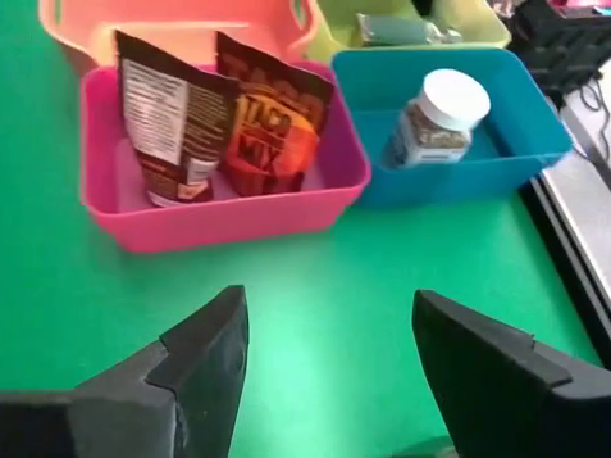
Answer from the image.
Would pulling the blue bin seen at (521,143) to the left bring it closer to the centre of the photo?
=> Yes.
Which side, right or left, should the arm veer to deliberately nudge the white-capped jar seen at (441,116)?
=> Right.
